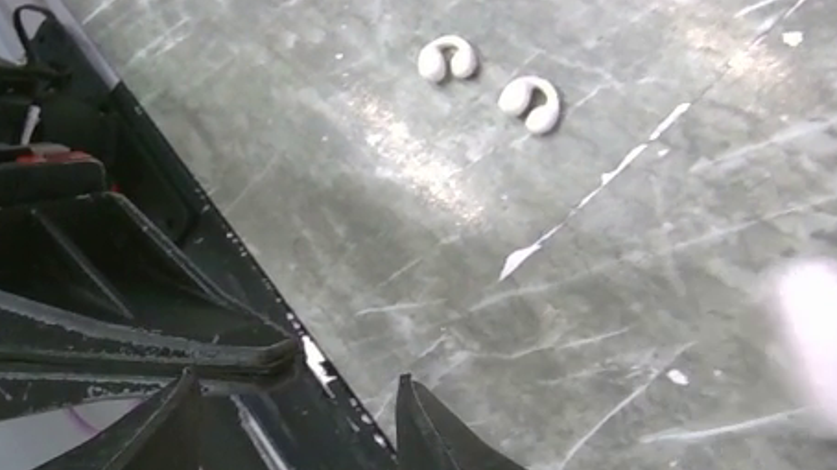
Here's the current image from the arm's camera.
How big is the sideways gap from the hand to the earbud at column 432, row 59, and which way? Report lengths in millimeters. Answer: Just about 57 millimeters right.
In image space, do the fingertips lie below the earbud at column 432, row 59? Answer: Yes.
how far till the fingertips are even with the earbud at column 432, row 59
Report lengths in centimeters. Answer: Approx. 24 centimeters.
